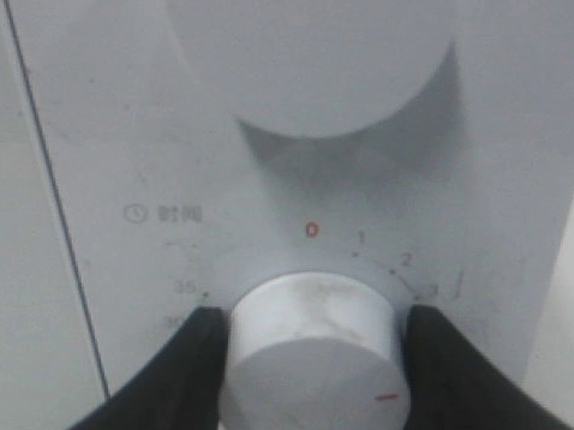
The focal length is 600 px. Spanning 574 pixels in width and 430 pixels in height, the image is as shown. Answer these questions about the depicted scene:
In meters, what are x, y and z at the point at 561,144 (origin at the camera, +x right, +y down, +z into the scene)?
(0.047, -0.012, 0.101)

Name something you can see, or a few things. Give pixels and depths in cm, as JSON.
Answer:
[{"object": "stiff timer knob", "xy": [306, 368], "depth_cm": 10.7}]

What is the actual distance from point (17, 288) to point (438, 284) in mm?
84

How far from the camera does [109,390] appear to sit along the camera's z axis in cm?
13.8

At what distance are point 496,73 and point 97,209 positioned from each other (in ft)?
0.241

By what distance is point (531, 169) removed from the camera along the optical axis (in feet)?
0.339

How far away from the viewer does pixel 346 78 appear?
0.078 meters

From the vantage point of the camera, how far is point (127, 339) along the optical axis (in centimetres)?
12.9

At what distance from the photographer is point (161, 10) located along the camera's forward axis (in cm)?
9.1

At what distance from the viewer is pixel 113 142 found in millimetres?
104

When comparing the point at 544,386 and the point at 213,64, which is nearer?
the point at 213,64

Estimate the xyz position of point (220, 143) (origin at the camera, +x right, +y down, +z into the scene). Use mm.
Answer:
(-11, -12, 103)

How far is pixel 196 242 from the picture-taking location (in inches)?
4.49

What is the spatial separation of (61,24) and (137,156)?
0.024 metres

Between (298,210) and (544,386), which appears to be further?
(544,386)

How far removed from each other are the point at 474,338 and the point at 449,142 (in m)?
0.046

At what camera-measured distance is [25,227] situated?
115mm

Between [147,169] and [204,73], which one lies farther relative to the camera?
[147,169]
